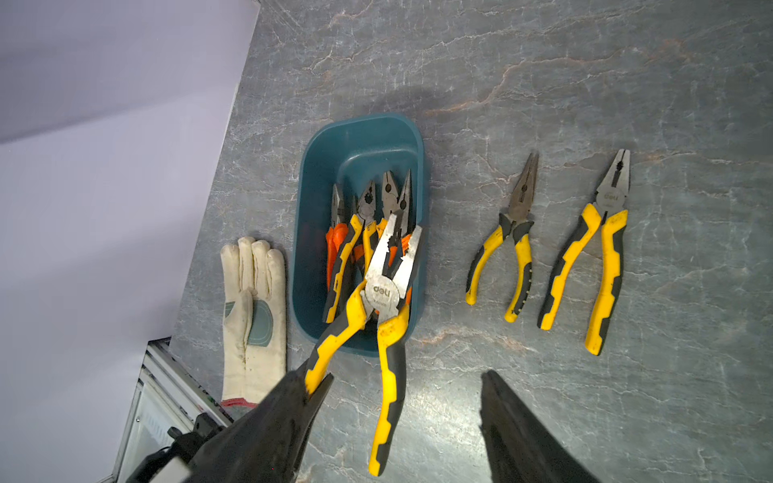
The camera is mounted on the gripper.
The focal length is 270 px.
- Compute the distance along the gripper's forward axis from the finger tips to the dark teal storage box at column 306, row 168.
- It's 0.279 meters.
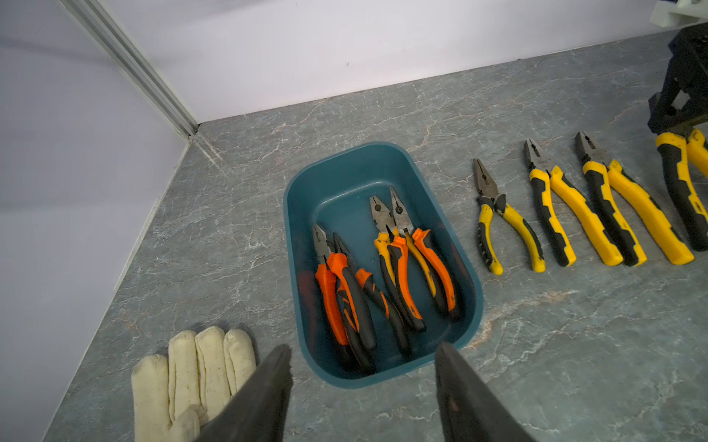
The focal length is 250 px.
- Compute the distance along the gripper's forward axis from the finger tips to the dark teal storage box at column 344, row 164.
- It's 0.271 meters.
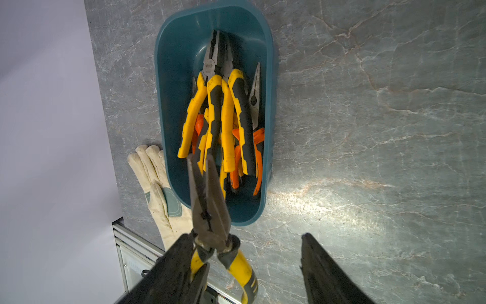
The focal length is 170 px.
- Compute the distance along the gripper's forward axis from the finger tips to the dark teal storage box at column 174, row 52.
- It's 0.205 meters.
